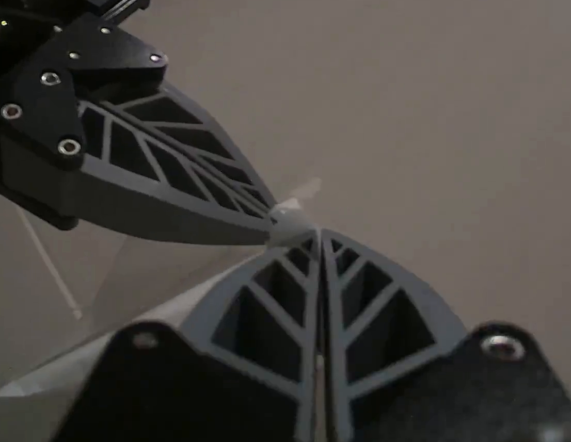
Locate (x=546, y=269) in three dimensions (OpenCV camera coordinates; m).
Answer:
(0.091, 0.020, 0.173)

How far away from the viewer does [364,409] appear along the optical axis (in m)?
0.073

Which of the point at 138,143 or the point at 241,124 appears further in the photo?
the point at 241,124

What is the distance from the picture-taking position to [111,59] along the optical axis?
14.5 centimetres

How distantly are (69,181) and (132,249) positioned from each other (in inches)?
5.76

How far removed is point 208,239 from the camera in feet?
0.492

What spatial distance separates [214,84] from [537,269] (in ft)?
0.851

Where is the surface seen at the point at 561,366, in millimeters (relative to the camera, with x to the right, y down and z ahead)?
(84, 47, 152)

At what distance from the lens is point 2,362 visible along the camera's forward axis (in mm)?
262

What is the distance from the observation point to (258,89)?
12.92 inches

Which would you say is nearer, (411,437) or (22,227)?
(411,437)

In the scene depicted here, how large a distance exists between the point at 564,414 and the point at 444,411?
0.053ft

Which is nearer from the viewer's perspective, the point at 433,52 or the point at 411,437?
the point at 411,437

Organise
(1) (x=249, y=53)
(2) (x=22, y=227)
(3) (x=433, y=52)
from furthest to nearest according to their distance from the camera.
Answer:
(1) (x=249, y=53) > (2) (x=22, y=227) > (3) (x=433, y=52)

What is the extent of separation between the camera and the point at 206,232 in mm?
148

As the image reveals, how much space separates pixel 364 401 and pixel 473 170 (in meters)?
0.163

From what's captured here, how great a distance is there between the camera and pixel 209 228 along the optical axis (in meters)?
0.146

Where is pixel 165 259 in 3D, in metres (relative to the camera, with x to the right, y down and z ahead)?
(-0.060, 0.020, 0.261)

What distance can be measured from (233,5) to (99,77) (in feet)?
1.116

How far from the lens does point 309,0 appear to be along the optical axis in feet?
1.269

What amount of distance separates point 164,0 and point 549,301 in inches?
20.15

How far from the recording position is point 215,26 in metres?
0.428

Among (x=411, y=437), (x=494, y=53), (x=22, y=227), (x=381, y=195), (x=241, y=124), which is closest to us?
(x=411, y=437)
